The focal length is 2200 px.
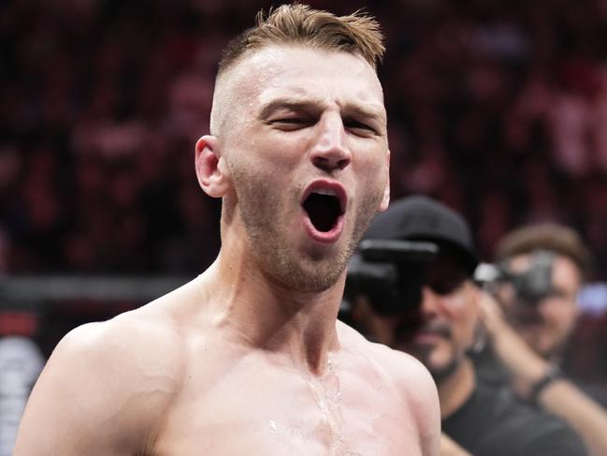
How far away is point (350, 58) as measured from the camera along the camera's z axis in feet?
12.5

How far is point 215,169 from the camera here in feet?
12.5

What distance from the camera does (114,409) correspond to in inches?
129

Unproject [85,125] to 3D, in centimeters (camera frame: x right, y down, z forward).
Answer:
(-158, -75, 1599)

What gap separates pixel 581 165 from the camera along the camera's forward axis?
1538cm

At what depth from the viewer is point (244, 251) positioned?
3.77 m

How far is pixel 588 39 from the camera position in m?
17.0

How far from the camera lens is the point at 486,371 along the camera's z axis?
833 cm

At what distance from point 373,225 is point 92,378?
9.51ft

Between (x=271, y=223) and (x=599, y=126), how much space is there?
12.0 m

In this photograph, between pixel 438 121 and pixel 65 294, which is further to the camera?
pixel 438 121

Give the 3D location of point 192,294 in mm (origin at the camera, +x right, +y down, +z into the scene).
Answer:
(-191, 114, 3779)

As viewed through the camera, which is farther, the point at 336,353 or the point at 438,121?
the point at 438,121

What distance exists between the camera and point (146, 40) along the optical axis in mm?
17062

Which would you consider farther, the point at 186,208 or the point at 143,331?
the point at 186,208

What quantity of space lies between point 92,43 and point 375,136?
13577 millimetres

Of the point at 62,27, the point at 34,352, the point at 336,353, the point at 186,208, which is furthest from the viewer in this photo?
the point at 62,27

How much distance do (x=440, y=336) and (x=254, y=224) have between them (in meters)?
2.54

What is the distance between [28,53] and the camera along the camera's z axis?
1716cm

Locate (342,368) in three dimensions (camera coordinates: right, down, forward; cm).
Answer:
(7, 25, 397)

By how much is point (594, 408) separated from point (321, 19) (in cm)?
465

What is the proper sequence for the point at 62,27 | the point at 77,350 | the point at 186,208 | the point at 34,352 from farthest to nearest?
the point at 62,27
the point at 186,208
the point at 34,352
the point at 77,350

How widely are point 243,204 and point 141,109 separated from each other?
41.2ft
